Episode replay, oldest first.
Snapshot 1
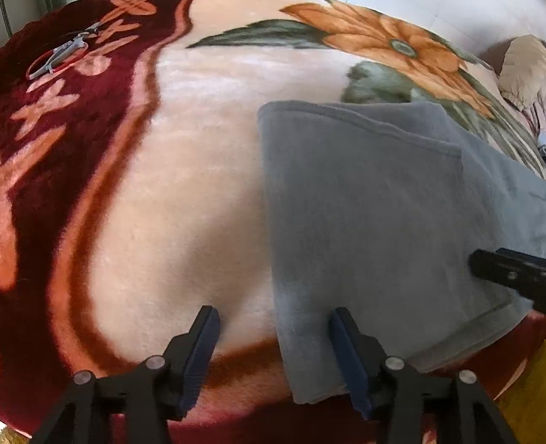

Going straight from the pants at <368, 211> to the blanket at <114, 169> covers 159 mm.
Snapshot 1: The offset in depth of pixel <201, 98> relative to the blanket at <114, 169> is 48 mm.
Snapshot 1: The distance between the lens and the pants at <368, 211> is 139 mm.
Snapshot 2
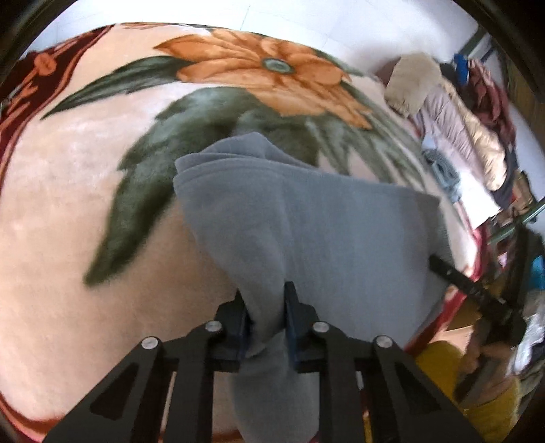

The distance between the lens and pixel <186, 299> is 112 mm.
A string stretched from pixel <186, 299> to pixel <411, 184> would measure 331 mm.
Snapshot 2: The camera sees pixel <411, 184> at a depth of 259 mm.
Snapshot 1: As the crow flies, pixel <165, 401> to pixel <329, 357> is 77 mm.
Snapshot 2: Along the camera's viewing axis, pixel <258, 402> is 95 mm out.
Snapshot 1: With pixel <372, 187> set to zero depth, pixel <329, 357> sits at -39 mm.
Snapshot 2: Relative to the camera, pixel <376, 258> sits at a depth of 168 mm.
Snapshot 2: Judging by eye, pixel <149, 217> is 123 mm from the camera.
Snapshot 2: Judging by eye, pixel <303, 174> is 155 mm from the camera.
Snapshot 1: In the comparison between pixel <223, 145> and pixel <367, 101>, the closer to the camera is pixel <223, 145>.
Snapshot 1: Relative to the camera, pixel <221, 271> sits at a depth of 125 mm.
